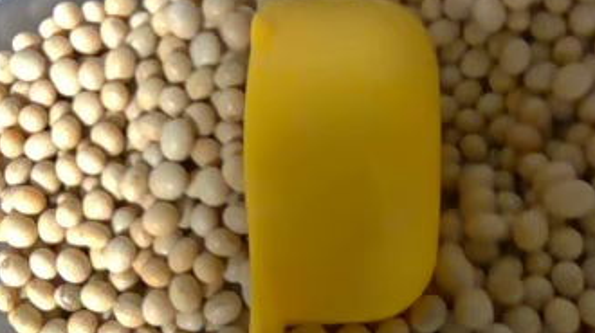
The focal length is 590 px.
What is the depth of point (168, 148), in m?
0.12
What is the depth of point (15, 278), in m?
0.12
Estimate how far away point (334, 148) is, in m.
0.10
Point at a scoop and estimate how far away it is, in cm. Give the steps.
Pixel: (343, 99)
Edge pixels: (249, 219), (439, 219)
Size in pixels = 439 - 249 = 190 px
Physical size ~ 3.2 cm
Depth = focal length * physical size / size in pixels = 590 * 3.2 / 190 = 9.9 cm
